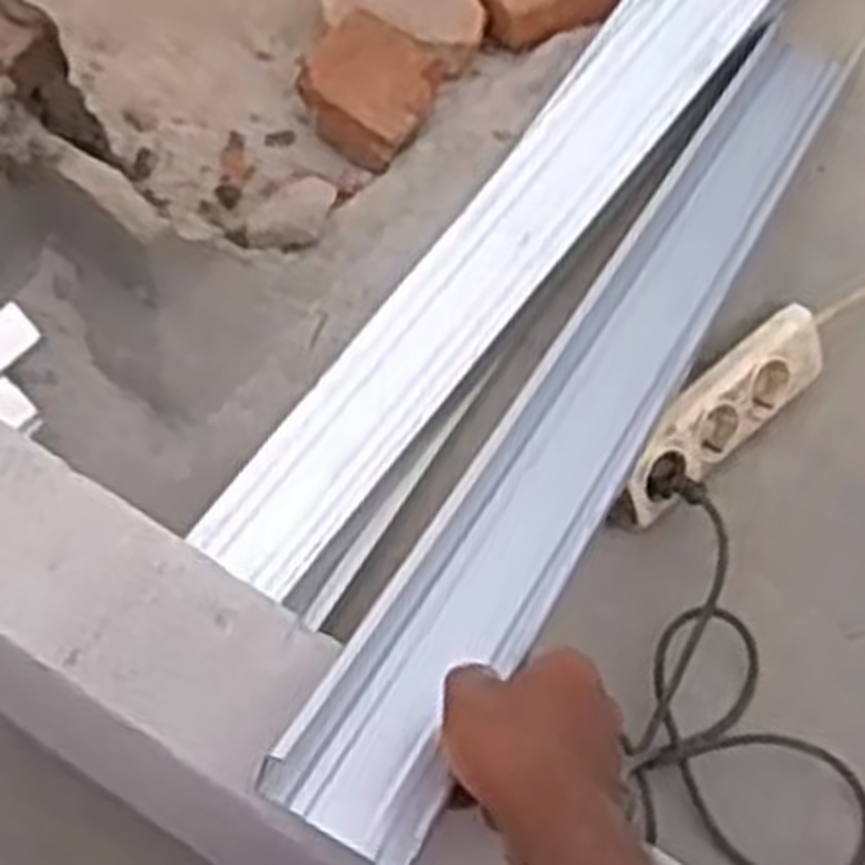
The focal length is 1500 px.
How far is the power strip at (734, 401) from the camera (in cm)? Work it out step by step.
Opposite edges: (623, 497), (819, 324)
Real size ≈ 18.0 cm
Apparent size = √((819 − 623)² + (497 − 324)²) = 261 px
Distance = focal length × real size ÷ apparent size = 1500 × 18.0 ÷ 261 = 103.4 cm
